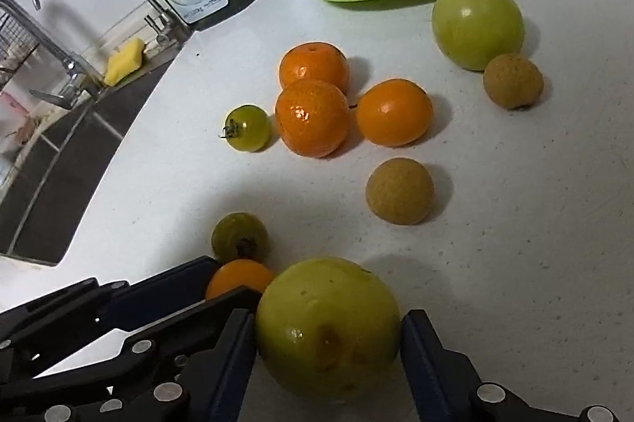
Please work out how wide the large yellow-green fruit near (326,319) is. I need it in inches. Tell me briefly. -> The real width of the large yellow-green fruit near (326,319) is roughly 1.7 inches.
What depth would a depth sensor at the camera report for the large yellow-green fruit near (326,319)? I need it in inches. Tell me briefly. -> Along the camera's viewing axis, the large yellow-green fruit near (326,319) is 4.1 inches out.
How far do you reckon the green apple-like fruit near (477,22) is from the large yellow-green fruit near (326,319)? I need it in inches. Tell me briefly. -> Straight-line distance, the green apple-like fruit near (477,22) to the large yellow-green fruit near (326,319): 6.0 inches.
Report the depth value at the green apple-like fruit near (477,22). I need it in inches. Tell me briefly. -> In camera coordinates, the green apple-like fruit near (477,22) has a depth of 6.3 inches.
